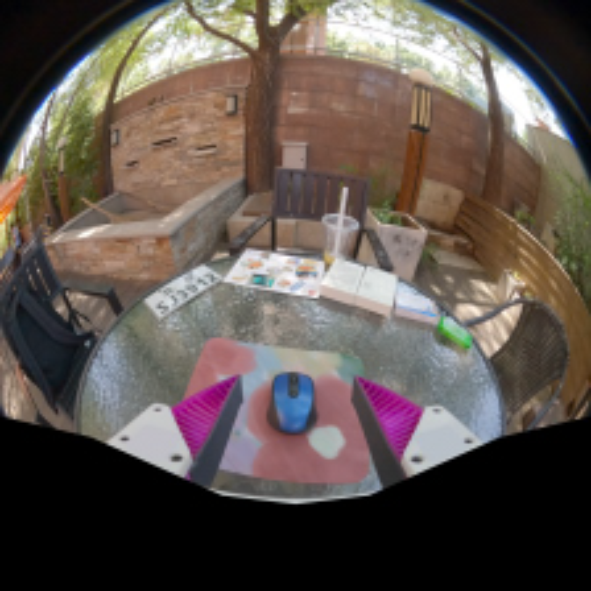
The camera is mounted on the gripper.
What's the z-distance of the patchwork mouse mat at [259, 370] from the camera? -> ~1.1 ft
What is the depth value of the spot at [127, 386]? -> ~0.9 ft
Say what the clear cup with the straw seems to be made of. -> Clear plastic
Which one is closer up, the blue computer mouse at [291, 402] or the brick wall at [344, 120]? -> The blue computer mouse
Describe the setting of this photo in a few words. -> An outdoor patio with trees and walls
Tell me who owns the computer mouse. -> Can't tell from the photo
